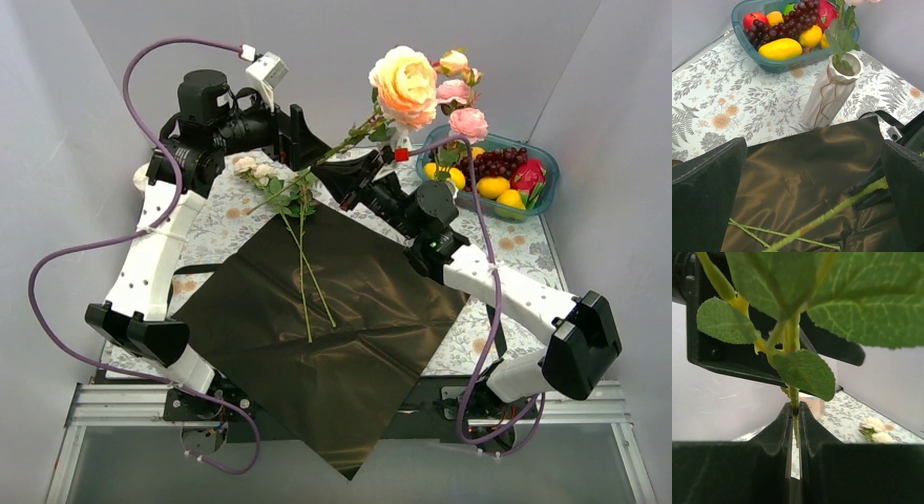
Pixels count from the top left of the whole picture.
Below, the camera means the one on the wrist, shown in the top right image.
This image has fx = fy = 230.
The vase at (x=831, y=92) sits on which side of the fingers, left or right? Right
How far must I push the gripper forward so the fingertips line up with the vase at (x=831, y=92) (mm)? Approximately 253 mm
